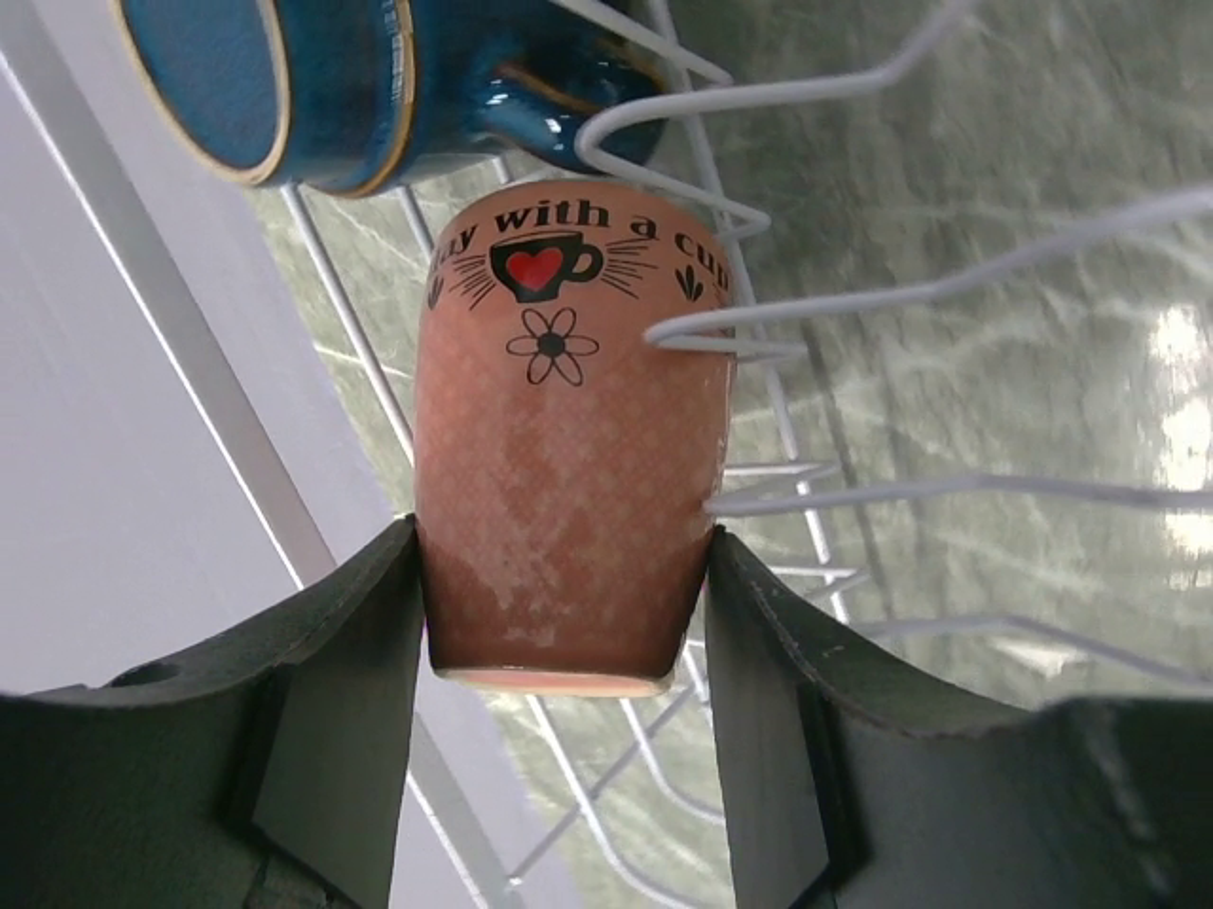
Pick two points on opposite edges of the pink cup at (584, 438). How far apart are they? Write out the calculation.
Actual size ≈ 5.8 cm
Edges: (414, 430), (726, 445)
Apparent size = sqrt((726 - 414)^2 + (445 - 430)^2) = 312 px
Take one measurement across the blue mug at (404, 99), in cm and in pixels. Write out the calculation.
Actual size ≈ 8.7 cm
Edges: (156, 99), (637, 99)
Apparent size = 637 - 156 = 481 px
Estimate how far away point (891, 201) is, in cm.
16.8
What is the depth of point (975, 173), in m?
0.15
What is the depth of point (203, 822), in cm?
6.3
